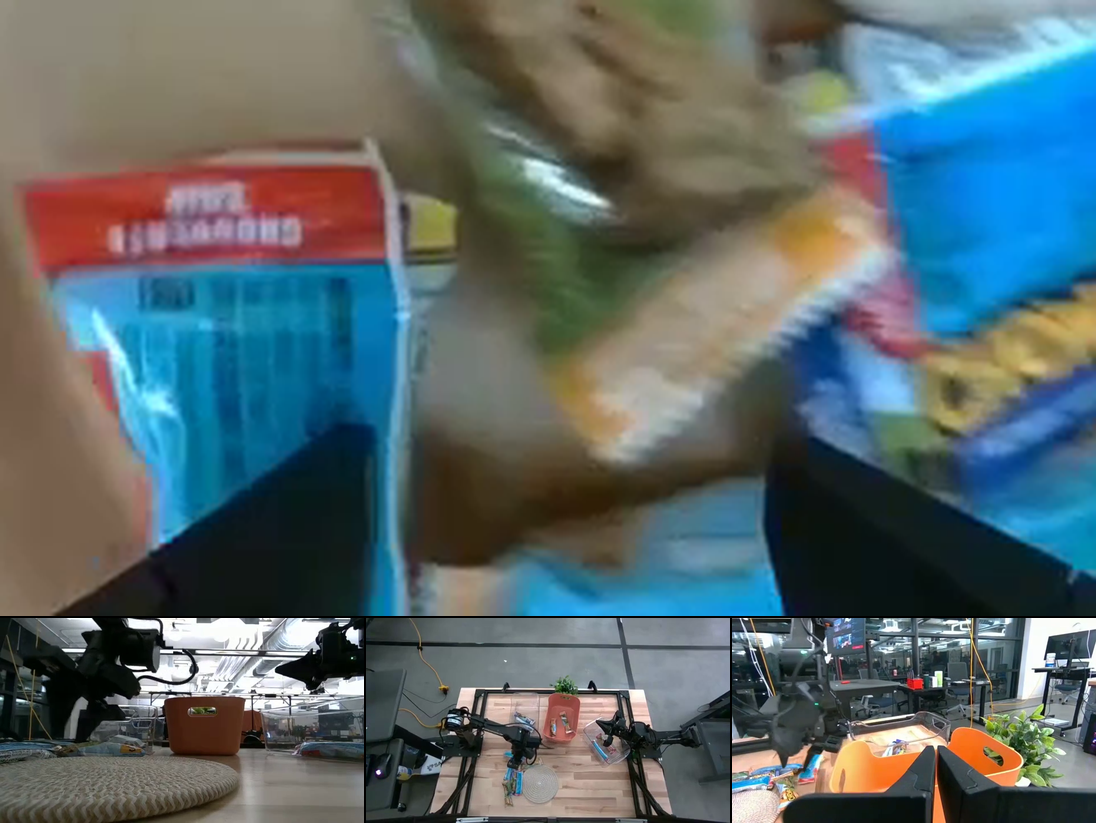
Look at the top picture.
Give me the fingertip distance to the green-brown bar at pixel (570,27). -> 4.6 cm.
